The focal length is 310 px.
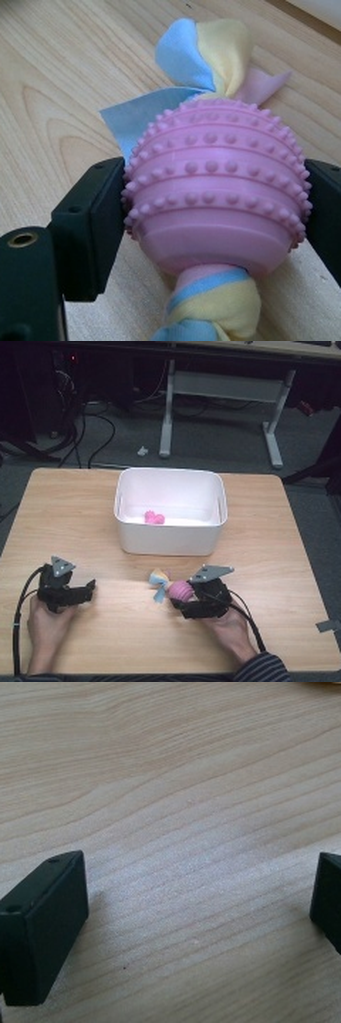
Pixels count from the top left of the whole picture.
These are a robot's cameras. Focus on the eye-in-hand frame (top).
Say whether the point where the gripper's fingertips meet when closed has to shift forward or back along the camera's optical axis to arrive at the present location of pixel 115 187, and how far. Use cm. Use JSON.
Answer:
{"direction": "back", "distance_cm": 2.4}

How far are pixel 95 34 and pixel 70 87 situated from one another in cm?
4.2

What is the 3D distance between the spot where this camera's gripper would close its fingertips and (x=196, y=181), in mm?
42

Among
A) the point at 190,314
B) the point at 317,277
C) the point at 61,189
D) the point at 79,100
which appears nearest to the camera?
the point at 190,314

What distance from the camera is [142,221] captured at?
0.078m

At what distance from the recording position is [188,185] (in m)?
0.071

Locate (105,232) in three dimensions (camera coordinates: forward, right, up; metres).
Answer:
(0.078, -0.016, -0.015)

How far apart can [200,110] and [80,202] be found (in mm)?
37

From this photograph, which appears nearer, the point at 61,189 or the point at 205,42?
the point at 205,42

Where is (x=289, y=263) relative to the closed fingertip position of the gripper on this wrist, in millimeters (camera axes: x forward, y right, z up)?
(1, 29, -28)

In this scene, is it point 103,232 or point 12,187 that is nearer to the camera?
point 103,232

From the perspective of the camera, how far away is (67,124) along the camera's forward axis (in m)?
0.158

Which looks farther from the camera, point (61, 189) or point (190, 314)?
point (61, 189)

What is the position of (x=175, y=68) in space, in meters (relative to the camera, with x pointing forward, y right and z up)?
(0.127, 0.002, 0.042)

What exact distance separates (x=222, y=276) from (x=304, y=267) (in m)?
0.056

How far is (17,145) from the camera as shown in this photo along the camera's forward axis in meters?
0.156

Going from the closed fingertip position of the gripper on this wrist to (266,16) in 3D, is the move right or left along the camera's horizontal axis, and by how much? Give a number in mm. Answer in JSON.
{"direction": "right", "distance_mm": 40}

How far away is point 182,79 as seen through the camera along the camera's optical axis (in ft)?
0.413

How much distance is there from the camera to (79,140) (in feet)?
0.500

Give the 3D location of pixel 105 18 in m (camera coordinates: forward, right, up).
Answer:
(0.193, -0.040, 0.094)

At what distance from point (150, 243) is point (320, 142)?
0.314 feet

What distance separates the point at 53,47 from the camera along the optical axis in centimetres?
18.7

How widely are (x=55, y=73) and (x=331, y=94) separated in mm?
146

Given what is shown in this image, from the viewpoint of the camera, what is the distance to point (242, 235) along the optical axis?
0.069 metres

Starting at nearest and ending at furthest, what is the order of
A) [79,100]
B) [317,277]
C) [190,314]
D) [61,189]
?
1. [190,314]
2. [317,277]
3. [61,189]
4. [79,100]

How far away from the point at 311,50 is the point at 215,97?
0.087m

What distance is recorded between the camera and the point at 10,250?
6.3 cm
